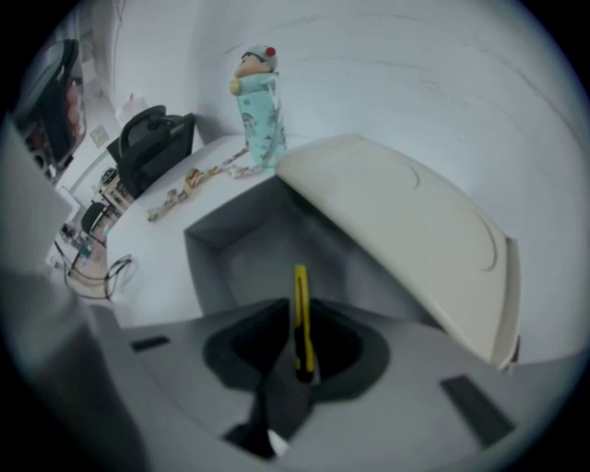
Q: Tell me the distance from the viewpoint to the spot at pixel (230, 189). Give it in centimeters. Return JSON.
A: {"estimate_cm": 24.3}
Q: Where along the depth axis is the open box at (230, 253), counting from the camera? Give it in centimeters. Return JSON.
A: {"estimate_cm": 15.3}
